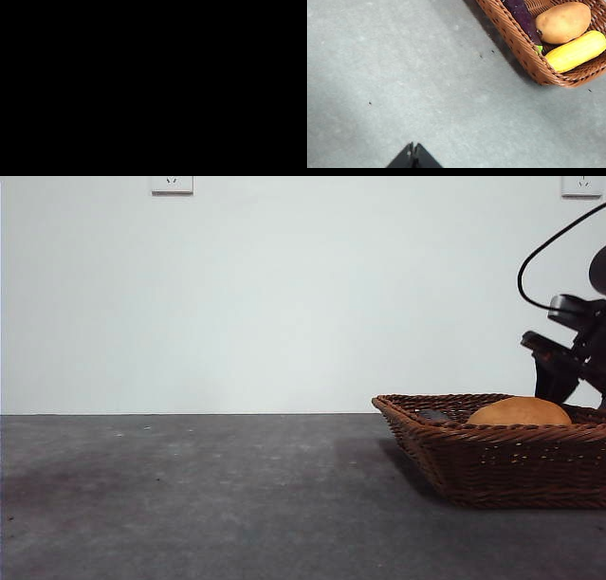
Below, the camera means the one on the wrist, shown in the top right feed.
The width of the brown-orange potato at 563,23 is 5.7 cm.
The estimate for the length of the brown-orange potato at 563,23 is 8.1 cm.
